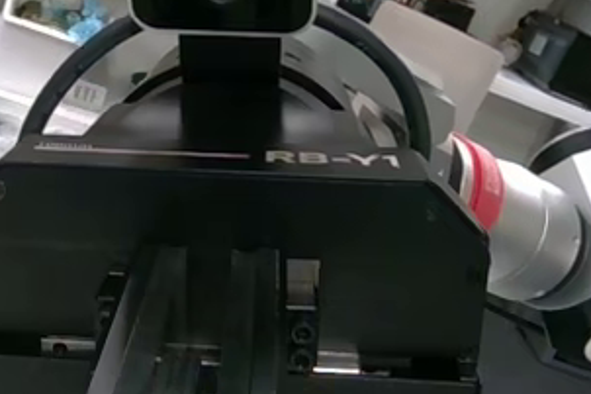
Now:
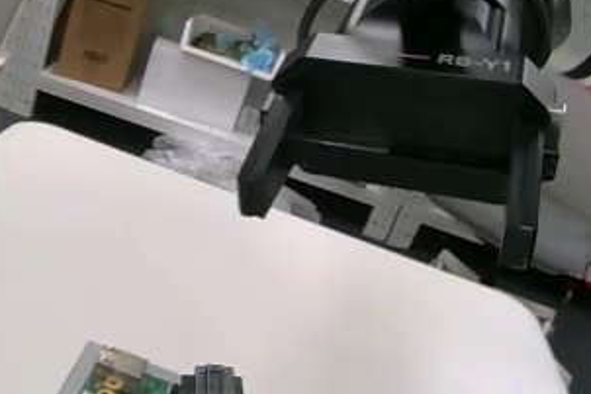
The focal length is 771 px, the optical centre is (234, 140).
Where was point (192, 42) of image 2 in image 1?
[15, 11]
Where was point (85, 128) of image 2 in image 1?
out of view
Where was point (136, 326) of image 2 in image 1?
out of view
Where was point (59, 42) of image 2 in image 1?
out of view
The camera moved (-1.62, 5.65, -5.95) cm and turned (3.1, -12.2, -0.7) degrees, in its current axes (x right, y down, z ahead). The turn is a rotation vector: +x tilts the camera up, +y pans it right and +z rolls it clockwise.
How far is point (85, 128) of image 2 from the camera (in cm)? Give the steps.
In image 1: out of view, so can't triangulate
Estimated depth ≈ 282.1 cm
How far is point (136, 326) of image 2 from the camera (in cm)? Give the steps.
In image 1: out of view, so can't triangulate
Estimated depth ≈ 70.5 cm
